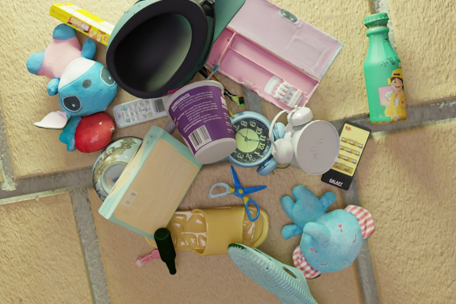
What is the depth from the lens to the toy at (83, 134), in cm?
96.2
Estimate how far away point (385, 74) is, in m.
0.847
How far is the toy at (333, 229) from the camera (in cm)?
89.5
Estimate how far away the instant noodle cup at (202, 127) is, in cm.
86.7
